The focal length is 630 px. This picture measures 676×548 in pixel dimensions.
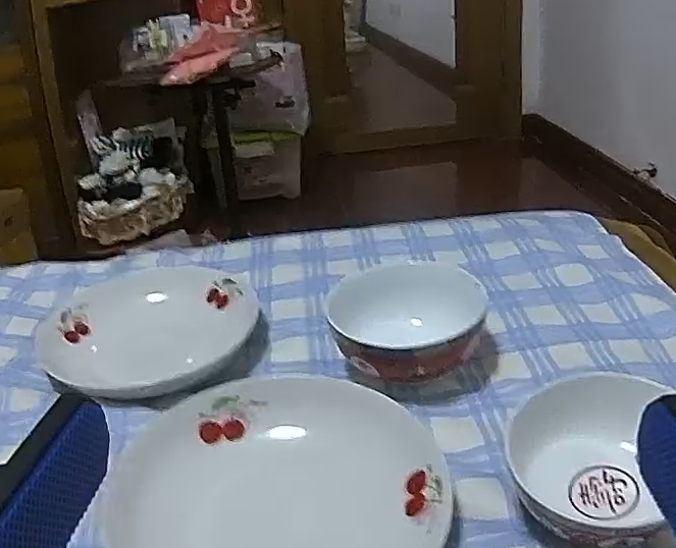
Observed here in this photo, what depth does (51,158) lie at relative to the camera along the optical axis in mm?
1491

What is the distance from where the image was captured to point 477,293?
433mm

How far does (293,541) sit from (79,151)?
4.852ft

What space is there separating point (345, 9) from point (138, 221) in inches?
42.29

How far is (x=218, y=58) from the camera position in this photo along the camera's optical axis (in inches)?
50.31

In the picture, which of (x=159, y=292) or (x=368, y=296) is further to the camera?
(x=159, y=292)

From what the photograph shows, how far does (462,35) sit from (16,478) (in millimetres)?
2262

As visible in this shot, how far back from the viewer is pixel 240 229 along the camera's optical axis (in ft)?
5.539

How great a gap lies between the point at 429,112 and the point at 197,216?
1.027 m

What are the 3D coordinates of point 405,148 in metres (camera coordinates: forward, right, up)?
(2.308, 0.250, 0.469)

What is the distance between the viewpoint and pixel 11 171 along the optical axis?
1.512 meters

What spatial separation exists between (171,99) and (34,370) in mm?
1423

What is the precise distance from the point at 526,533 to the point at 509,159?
79.22 inches

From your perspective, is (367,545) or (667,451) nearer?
(667,451)

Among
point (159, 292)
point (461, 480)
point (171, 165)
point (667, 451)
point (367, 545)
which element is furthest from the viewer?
point (171, 165)

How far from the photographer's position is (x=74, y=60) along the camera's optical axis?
150.4cm

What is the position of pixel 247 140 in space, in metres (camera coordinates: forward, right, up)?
(1.744, -0.260, 0.377)

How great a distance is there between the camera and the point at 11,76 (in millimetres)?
1420

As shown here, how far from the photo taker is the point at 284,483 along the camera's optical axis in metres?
0.355

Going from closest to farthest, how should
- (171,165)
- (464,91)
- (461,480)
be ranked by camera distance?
(461,480) → (171,165) → (464,91)

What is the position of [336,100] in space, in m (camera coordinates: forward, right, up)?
(2.160, -0.007, 0.611)

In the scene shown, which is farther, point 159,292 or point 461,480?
point 159,292

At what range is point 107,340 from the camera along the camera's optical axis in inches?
20.33
